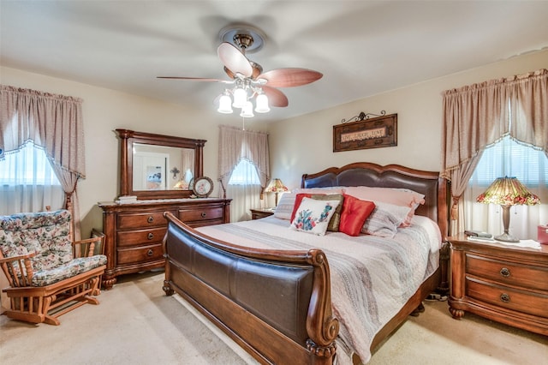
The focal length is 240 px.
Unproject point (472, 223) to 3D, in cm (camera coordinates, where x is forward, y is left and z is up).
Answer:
(261, -211, -43)

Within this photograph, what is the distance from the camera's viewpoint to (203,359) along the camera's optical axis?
1.70 meters

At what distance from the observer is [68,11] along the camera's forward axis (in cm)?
172

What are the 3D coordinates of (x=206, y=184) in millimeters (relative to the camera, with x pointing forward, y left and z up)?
(4066, 1119, -36)

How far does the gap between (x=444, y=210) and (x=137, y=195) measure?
12.8 ft

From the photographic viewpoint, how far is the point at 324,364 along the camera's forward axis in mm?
1132

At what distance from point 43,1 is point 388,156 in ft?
11.8

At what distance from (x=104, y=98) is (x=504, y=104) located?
4.55m

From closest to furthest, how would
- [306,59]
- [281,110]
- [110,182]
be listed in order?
[306,59] → [110,182] → [281,110]

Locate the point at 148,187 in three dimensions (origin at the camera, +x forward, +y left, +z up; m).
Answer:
(3.56, 1.83, -0.07)

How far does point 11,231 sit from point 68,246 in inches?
19.2

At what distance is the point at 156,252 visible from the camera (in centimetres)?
316

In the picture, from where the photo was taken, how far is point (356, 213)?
7.64ft

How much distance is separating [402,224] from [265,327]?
1.70 metres

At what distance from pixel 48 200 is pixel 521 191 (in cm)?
477

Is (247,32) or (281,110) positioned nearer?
(247,32)

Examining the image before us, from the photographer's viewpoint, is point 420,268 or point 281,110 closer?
point 420,268

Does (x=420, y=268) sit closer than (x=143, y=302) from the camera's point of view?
Yes

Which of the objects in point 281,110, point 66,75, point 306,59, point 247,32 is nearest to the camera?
point 247,32

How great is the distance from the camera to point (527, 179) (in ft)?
7.51

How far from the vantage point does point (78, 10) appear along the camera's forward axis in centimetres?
171

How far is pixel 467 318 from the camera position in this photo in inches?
87.6

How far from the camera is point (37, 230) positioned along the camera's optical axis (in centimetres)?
253
